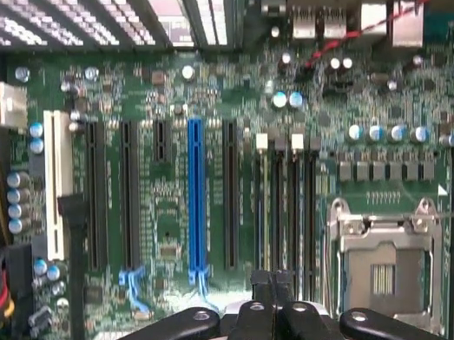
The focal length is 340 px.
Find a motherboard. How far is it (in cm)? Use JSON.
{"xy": [218, 168], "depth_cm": 21.2}
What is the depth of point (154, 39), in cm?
19.0
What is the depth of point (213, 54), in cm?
21.0
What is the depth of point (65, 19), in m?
0.161
